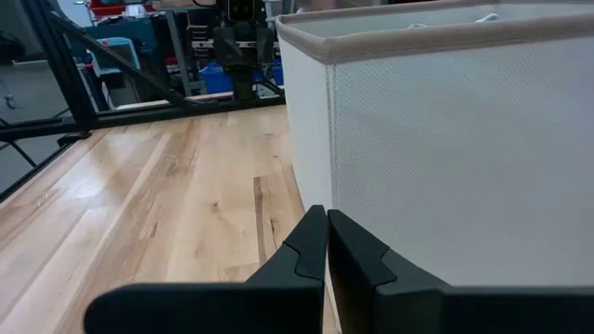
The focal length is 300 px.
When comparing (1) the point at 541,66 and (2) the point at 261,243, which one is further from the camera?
(2) the point at 261,243

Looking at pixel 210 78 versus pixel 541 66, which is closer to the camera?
pixel 541 66

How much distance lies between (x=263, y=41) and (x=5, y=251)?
0.447 metres

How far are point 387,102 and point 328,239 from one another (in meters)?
0.078

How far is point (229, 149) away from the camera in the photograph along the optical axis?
532 mm

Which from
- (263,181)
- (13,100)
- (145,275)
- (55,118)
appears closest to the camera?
(145,275)

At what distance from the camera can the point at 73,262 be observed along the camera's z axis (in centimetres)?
31.7

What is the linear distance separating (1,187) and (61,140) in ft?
0.613

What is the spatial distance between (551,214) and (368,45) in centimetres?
15.4

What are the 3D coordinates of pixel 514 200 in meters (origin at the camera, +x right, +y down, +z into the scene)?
(0.122, 0.018, 0.168)

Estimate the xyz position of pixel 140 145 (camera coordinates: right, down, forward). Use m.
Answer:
(-0.306, -0.045, 0.581)

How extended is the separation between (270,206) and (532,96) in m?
0.287

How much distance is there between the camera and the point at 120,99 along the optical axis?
2.531 m

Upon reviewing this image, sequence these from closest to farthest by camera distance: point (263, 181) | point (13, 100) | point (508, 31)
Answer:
point (508, 31)
point (263, 181)
point (13, 100)

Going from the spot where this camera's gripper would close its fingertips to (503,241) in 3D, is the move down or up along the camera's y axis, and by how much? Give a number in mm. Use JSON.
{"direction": "down", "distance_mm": 26}

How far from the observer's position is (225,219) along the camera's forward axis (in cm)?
36.1

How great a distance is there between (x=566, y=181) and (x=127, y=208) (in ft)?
1.459

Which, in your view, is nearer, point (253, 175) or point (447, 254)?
point (447, 254)

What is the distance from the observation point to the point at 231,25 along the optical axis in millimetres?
520

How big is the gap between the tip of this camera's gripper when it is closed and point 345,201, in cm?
4.7

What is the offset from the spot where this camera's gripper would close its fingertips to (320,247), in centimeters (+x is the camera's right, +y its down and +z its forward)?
(-0.5, 0.1, -3.5)

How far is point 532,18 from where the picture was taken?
130mm

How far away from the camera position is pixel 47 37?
0.588 metres

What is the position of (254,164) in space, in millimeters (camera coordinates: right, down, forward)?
(-68, -6, 476)

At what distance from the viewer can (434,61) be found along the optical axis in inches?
5.08

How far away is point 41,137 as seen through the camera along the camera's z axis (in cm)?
67.6

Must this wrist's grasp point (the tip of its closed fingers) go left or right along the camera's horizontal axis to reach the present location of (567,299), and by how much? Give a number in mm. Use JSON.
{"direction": "right", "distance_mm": 21}
